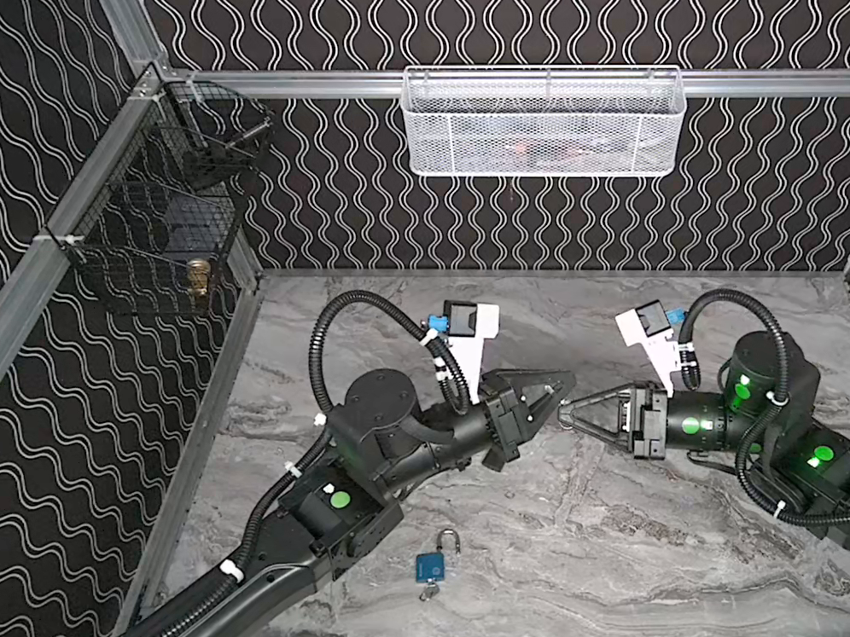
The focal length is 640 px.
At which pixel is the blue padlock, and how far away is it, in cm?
(429, 566), 86.3 cm
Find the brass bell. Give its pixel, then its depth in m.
(197, 268), 0.823 m
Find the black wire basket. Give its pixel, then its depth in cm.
(148, 235), 94.2 cm
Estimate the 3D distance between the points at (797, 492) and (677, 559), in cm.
38.9
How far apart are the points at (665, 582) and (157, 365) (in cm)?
80.4
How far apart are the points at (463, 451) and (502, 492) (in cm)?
39.4
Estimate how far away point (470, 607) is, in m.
0.847
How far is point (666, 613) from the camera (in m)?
0.841
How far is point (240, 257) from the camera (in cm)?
119.9
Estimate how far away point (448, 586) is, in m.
0.861
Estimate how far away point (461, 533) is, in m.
0.907
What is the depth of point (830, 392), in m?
1.058
